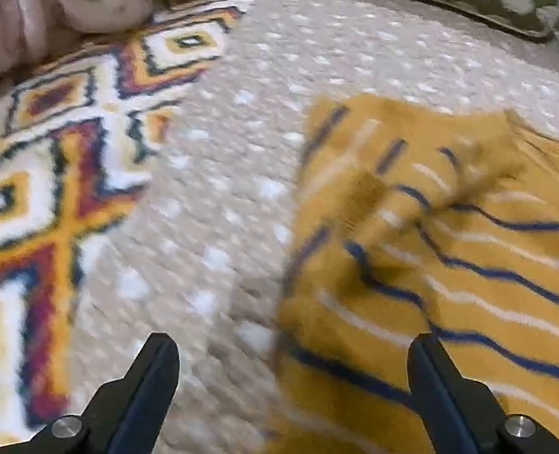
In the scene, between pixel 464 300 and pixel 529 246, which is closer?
pixel 464 300

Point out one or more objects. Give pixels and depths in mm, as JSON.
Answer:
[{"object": "beige dotted bedspread", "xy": [243, 124], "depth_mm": 281}]

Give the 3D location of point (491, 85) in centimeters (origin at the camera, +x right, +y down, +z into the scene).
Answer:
(20.9, -14.0, 37.1)

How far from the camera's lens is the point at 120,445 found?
73mm

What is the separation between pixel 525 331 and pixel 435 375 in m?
0.105

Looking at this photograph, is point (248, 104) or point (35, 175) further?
point (248, 104)

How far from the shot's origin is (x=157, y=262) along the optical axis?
0.208 m

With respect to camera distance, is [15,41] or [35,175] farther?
[15,41]

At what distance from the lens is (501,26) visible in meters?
0.478

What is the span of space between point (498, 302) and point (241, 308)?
0.393 ft

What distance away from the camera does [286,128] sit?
28.5cm

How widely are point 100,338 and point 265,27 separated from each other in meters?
0.334

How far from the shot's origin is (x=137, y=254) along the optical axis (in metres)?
0.210

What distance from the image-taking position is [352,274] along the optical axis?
0.523ft

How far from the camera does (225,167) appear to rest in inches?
9.95

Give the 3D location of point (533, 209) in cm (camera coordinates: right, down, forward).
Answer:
(14.0, -1.0, 20.8)

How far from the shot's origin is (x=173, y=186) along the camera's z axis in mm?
240

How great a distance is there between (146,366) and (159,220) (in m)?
0.136
